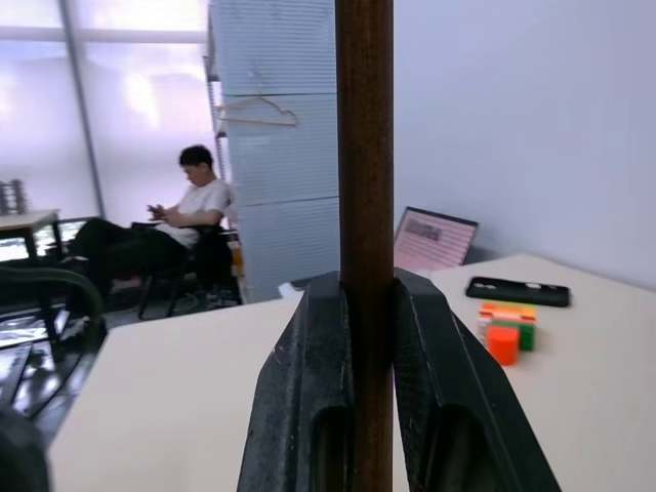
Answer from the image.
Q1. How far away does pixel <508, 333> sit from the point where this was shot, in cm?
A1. 47.0cm.

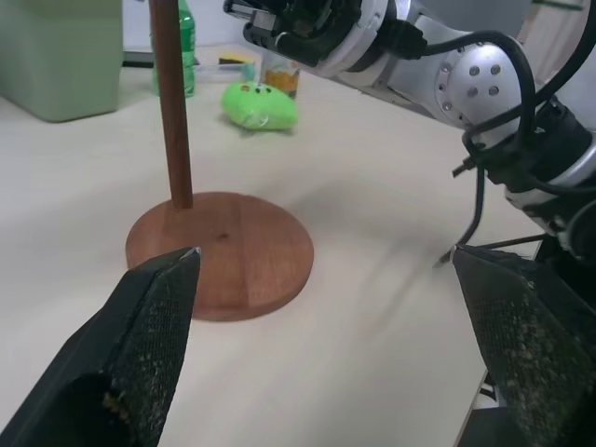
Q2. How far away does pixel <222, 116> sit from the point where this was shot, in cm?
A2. 52.2cm.

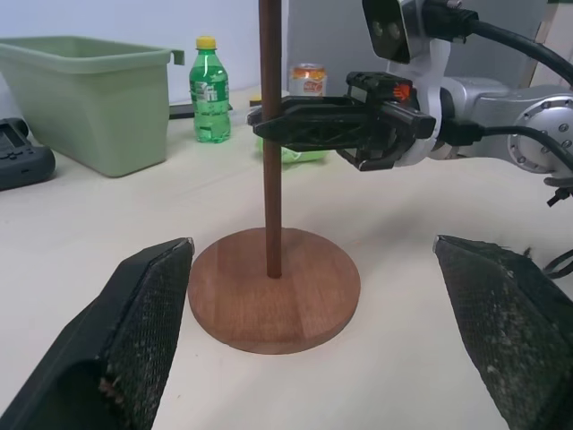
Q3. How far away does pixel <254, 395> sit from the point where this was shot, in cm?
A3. 21.5cm.

